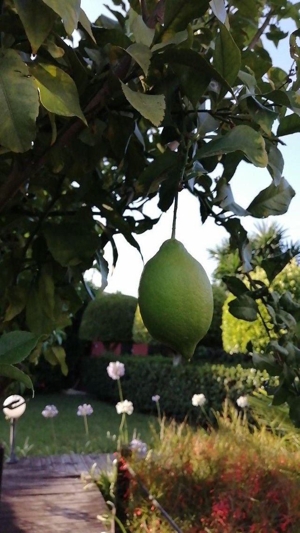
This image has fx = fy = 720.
> Could you estimate how far the green lemon located at (176,298) is from the camera in centimeters? Roughly is fine.
63 centimeters
> Distance of the surface at (37,298) from the lens in centimeters? Roughly is fine.
80 centimeters
> Give me the depth of the lemon stem located at (174,215). (Unit: centimeters) Roughly is fine.
63 centimeters
